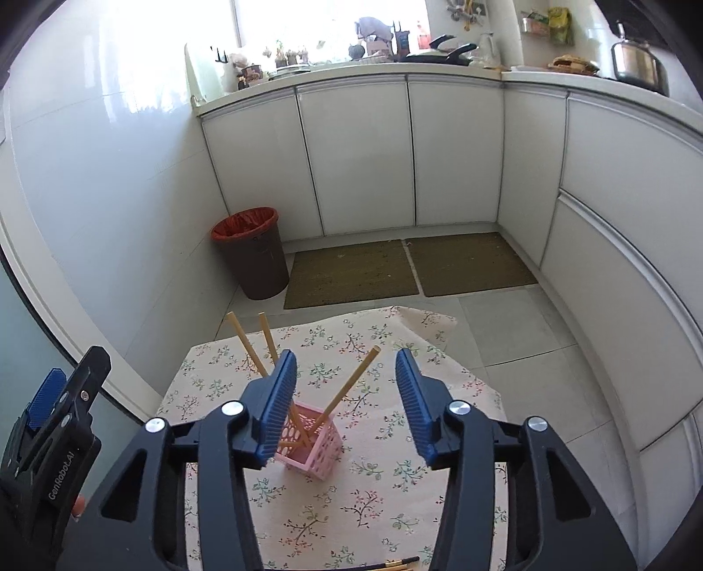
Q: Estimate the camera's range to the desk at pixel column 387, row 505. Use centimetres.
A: The camera is 26.6 cm from the desk at pixel column 387, row 505.
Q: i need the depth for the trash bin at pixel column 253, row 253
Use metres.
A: Maybe 0.902 m.
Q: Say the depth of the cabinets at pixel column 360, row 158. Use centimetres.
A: 95.2 cm from the camera.
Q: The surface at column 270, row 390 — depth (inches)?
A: Roughly 3.5 in.
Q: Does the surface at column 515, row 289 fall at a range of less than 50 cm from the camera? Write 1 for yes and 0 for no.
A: 0
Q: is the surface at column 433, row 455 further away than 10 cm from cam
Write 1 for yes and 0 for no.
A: 0
